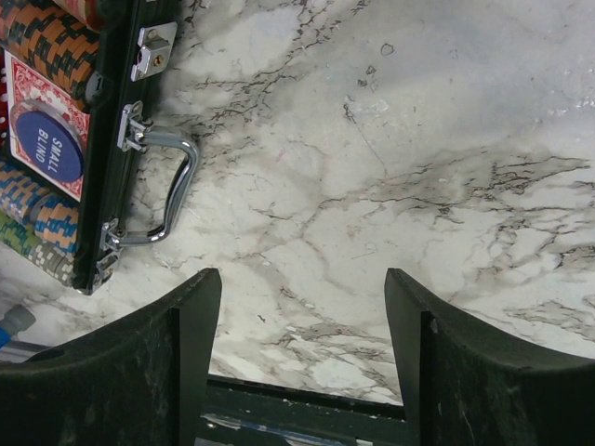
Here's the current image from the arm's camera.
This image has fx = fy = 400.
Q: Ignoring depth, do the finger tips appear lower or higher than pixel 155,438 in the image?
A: Higher.
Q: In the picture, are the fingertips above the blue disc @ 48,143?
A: No.
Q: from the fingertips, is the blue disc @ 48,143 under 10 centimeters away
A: No.
